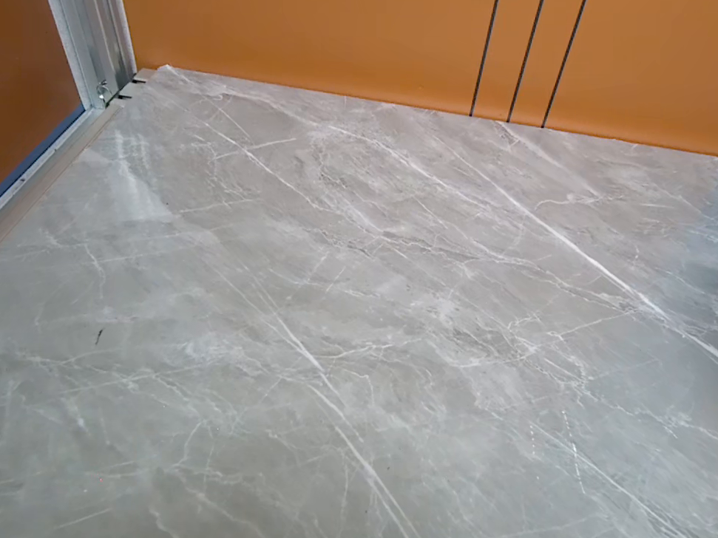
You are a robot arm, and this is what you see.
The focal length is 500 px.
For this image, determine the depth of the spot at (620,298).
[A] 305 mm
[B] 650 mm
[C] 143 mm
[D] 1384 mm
[A] 305 mm
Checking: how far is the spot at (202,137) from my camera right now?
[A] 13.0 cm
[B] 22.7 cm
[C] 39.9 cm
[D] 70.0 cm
[C] 39.9 cm
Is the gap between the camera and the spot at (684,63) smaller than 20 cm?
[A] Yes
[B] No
[B] No
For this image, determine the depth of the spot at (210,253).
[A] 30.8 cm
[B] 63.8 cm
[A] 30.8 cm
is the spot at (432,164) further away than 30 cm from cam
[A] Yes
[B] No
[A] Yes
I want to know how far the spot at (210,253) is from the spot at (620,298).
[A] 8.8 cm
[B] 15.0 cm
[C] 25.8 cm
[C] 25.8 cm
